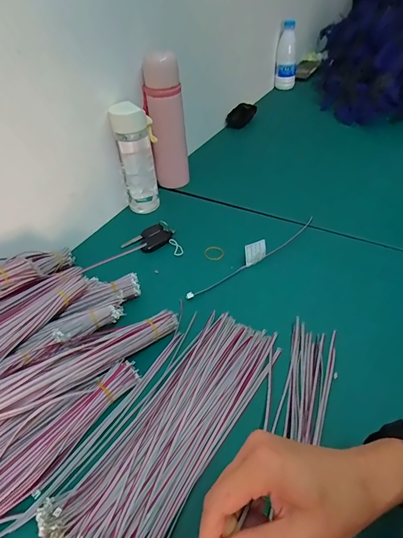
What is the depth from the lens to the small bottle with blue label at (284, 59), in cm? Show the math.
Opposite edges: (288, 19), (284, 90)
True size parallel to the image plane ≈ 21.5 cm
Size in the image = √((288 - 284)² + (90 - 19)²) = 71 px
Focal length ≈ 360 px
Depth = focal length · true size / size in the image = 360 · 21.5 / 71 = 109.0 cm
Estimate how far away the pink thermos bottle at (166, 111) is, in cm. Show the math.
Opposite edges: (157, 51), (171, 189)
True size parallel to the image plane ≈ 26.3 cm
Size in the image = √((171 - 157)² + (189 - 51)²) = 139 px
Depth = focal length · true size / size in the image = 360 · 26.3 / 139 = 68.1 cm
